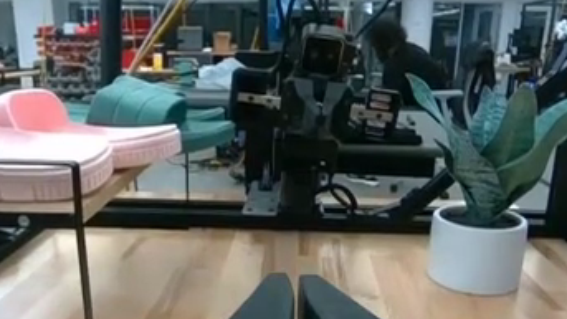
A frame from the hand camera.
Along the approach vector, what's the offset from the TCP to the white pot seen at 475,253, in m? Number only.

0.357

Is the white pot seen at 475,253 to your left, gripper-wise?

no

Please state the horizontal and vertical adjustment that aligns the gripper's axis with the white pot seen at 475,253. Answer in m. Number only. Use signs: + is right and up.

(0.202, -0.158)

